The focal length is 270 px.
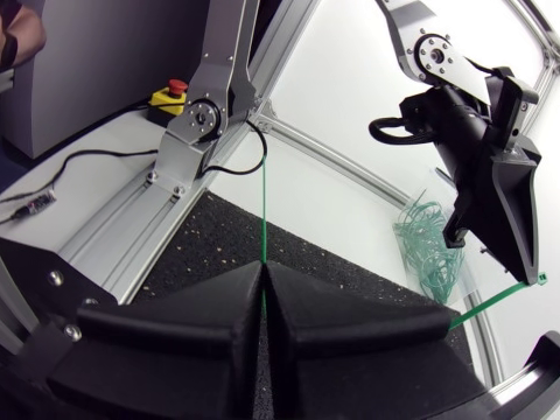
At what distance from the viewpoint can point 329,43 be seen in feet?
1.83

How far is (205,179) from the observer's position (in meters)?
0.36

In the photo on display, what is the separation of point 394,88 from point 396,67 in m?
0.06

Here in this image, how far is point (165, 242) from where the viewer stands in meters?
0.27

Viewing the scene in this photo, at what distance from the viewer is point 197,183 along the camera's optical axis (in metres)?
0.34

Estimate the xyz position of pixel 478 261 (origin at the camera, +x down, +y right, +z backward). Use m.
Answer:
(0.104, 0.382, -0.397)

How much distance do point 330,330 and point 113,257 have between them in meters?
0.23

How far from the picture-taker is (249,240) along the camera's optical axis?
1.135ft

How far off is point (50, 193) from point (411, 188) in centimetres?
85.6

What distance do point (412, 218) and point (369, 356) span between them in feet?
1.95

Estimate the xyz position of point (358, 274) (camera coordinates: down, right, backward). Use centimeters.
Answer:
(10.4, 12.5, -40.2)

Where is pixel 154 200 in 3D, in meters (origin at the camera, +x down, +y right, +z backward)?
(-0.010, -0.145, -0.283)

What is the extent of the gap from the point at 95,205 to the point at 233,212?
0.626ft

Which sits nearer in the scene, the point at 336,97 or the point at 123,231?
the point at 123,231

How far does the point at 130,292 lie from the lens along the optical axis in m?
0.21

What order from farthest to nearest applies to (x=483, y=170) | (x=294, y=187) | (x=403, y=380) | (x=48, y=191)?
1. (x=294, y=187)
2. (x=48, y=191)
3. (x=483, y=170)
4. (x=403, y=380)

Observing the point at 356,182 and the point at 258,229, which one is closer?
the point at 258,229

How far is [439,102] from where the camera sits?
189 millimetres

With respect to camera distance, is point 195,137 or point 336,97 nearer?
point 195,137

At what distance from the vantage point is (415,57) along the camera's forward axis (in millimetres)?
183

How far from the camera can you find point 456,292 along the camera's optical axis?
17.68 inches

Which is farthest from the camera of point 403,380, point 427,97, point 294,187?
point 294,187

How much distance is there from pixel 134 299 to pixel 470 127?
325mm
